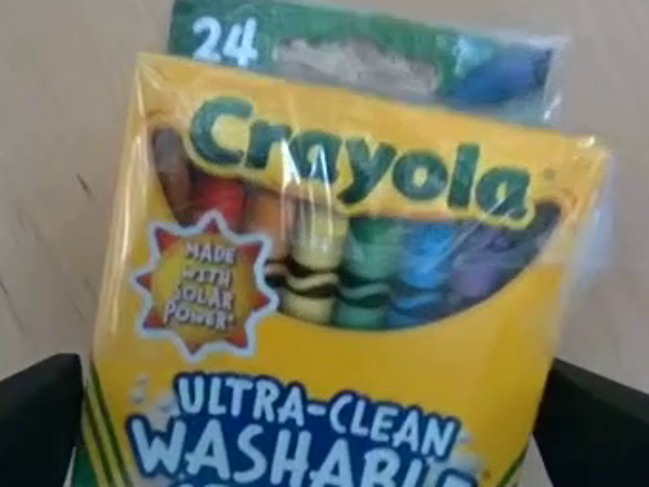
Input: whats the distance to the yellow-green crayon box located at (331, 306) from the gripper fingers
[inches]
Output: 1.1
